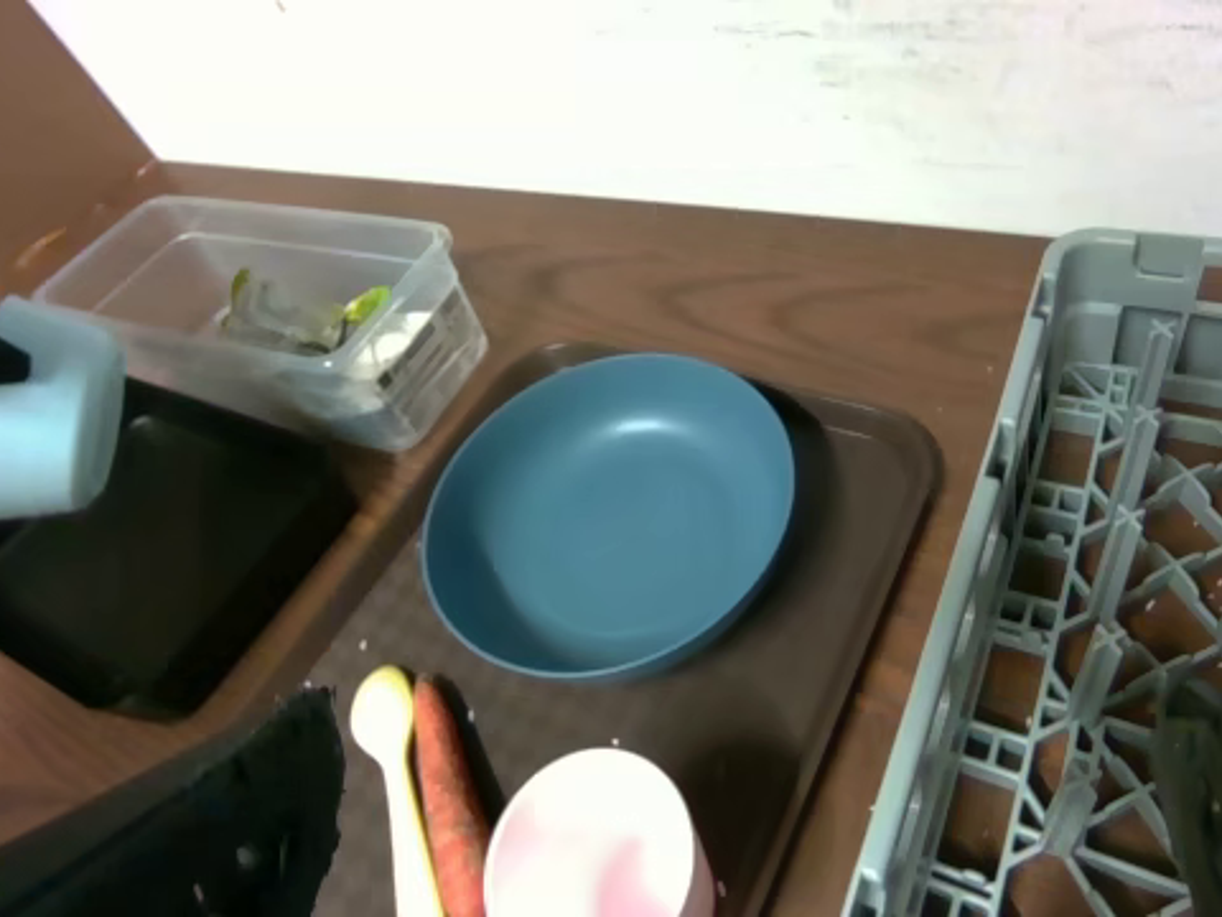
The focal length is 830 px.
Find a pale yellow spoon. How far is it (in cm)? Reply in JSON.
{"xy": [385, 717], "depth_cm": 42.5}
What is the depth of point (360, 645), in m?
0.464
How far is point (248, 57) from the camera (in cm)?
74.1
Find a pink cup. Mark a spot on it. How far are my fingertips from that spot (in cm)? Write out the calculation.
Where the fingertips would meet: pixel (728, 758), depth ≈ 9.5 cm
Pink cup: pixel (594, 844), depth ≈ 29.1 cm
Forward = object depth − fingertip depth = 29.1 − 9.5 = 19.6 cm
Right of the fingertips ≈ -4.8 cm
Down from the fingertips ≈ 10.3 cm
Straight-line distance = √(forward² + right² + down²) = √(19.6² + (-4.8)² + 10.3²) = 22.7 cm
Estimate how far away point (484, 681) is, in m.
0.435
